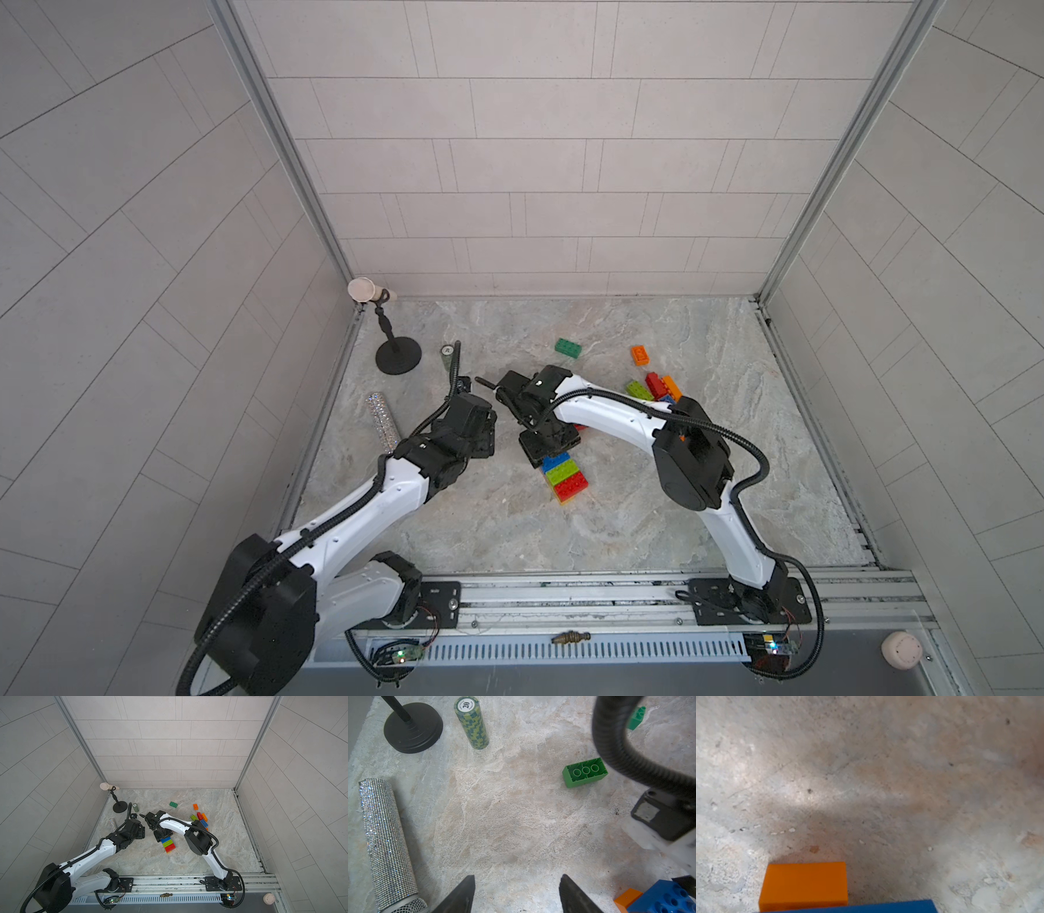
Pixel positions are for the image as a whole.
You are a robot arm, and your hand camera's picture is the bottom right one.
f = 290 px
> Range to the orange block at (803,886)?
11.0 centimeters, roughly.
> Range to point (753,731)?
9.3 centimeters, roughly.
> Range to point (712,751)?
9.4 centimeters, roughly.
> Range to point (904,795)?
11.1 centimeters, roughly.
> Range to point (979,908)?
14.5 centimeters, roughly.
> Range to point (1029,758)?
10.9 centimeters, roughly.
